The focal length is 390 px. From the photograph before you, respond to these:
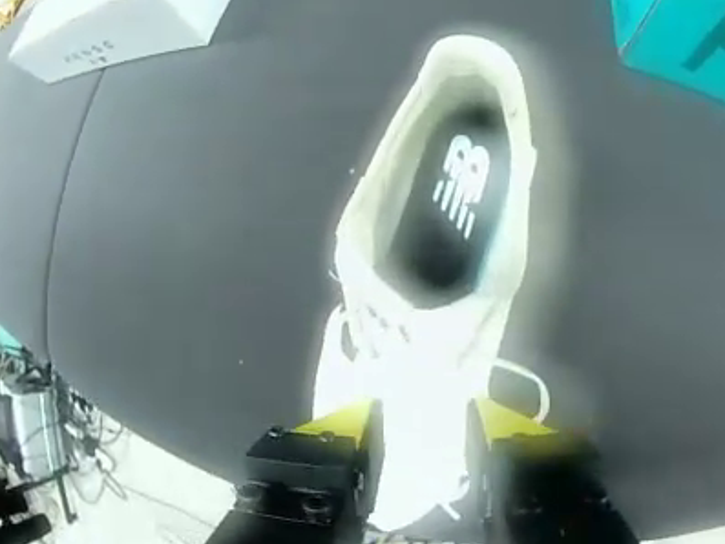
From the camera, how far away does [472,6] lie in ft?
0.857

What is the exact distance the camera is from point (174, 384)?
0.993 feet

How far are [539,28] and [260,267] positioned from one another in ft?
0.973

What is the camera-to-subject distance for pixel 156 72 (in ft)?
1.109

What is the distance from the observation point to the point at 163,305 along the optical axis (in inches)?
12.17

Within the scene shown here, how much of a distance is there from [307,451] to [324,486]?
1.0cm

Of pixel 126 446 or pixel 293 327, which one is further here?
pixel 126 446

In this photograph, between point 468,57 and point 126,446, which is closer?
point 468,57

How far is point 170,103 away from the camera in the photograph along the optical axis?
12.83 inches

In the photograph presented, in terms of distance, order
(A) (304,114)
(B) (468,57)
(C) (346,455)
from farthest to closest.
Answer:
(A) (304,114), (B) (468,57), (C) (346,455)

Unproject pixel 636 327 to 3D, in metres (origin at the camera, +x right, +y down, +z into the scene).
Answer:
(0.189, 0.042, 0.218)

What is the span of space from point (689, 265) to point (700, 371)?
0.278 ft

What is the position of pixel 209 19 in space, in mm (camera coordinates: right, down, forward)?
(-167, -247, 306)

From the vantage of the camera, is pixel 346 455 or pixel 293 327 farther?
pixel 293 327

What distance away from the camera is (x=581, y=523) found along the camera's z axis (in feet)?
0.192

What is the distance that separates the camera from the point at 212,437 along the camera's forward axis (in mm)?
291

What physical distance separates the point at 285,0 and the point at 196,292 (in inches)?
11.13

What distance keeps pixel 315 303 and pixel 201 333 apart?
4.17 inches

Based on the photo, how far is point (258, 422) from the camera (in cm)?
28.0

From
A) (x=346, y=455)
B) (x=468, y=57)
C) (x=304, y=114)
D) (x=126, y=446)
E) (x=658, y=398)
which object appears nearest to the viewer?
(x=346, y=455)

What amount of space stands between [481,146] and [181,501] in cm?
157.1

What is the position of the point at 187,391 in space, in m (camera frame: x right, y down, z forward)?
(-0.155, 0.102, 0.299)

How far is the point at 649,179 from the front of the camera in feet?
0.723
